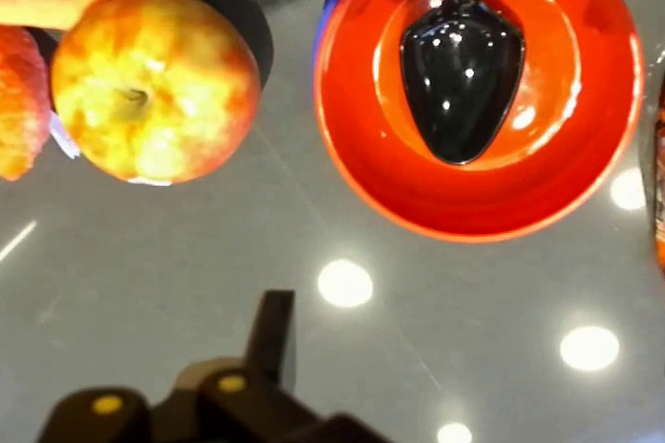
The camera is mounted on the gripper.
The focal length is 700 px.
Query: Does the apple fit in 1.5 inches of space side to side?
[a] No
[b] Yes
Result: a
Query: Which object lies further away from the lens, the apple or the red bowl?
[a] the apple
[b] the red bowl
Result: b
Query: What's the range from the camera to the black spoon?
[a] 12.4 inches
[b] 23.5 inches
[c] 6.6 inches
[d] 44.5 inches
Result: a
